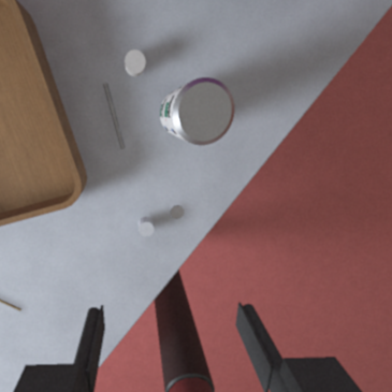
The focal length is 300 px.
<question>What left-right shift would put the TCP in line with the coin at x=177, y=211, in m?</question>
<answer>Right by 0.036 m</answer>
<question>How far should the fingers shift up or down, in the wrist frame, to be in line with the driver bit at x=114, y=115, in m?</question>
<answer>Up by 0.071 m</answer>
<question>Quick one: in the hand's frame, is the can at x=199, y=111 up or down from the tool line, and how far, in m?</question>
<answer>Up by 0.076 m</answer>
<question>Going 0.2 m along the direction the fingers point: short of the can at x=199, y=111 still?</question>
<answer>No</answer>
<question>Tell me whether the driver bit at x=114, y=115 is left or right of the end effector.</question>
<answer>Left</answer>
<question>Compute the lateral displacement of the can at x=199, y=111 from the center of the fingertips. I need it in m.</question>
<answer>Right by 0.036 m</answer>
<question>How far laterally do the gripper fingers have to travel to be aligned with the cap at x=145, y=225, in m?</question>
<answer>Left by 0.009 m</answer>
